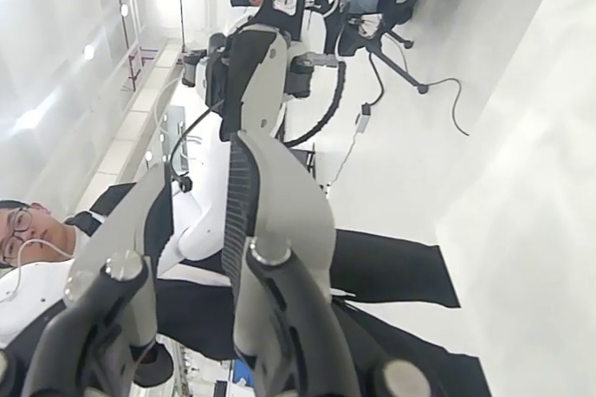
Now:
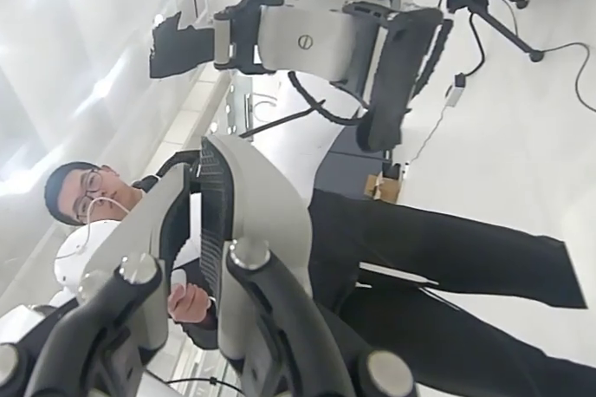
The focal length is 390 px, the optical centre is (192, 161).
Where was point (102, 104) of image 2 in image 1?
[30, 136]
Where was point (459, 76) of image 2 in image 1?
[365, 106]
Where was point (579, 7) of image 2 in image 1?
[450, 49]
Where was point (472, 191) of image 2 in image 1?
[383, 208]
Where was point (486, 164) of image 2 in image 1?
[392, 182]
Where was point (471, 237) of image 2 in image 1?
[379, 251]
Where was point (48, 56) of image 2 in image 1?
out of view
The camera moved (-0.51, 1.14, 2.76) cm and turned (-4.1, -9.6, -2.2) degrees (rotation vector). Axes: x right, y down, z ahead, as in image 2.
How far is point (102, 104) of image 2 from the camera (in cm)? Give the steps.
Same point in image 1: (30, 136)
Lens distortion: small
With the camera's turn undone = (30, 136) rotated by (4.1, 9.6, 2.2) degrees = (103, 105)
Shift in x = 103 - 102 = 1 px, too small to triangulate
Depth ≈ 472.9 cm
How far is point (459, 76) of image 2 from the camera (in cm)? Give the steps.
Same point in image 1: (365, 106)
Lens distortion: small
With the camera's turn undone = (365, 106) rotated by (4.1, 9.6, 2.2) degrees = (456, 79)
Shift in x = 456 - 459 = -3 px, too small to triangulate
Depth ≈ 290.0 cm
